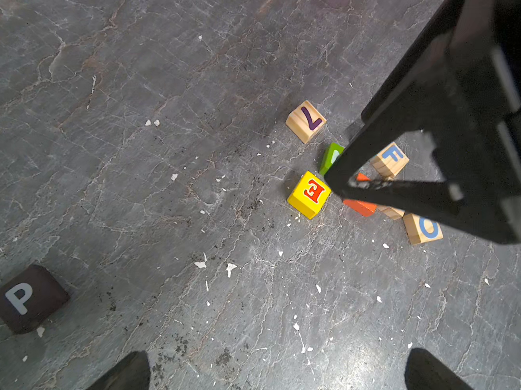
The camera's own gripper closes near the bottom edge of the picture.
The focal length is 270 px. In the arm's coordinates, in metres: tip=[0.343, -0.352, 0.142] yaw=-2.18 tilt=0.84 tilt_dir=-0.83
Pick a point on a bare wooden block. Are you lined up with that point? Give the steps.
Bare wooden block: pixel (388, 162)
Spot straight below the gripper: (239, 342)
Gap right in the picture: about 0.147 m
Gap up in the picture: about 0.163 m
Picture right, in the arm's axes = (cos(yaw), sin(yaw)) = (cos(-2.18), sin(-2.18)) = (-0.572, -0.820)
Picture up, in the arm's axes = (-sin(yaw), cos(yaw)) = (0.820, -0.572)
Move = gap right * picture right + gap up * picture up = 0.147 * (-0.572, -0.820) + 0.163 * (0.820, -0.572) = (0.050, -0.214) m
New position = tip + move = (0.343, -0.352) + (0.050, -0.214) = (0.393, -0.566) m
Length of the move = sqrt(0.050^2 + (-0.214)^2) = 0.220 m
Lined up (within 0.02 m)? 0.220 >= 0.02, so no
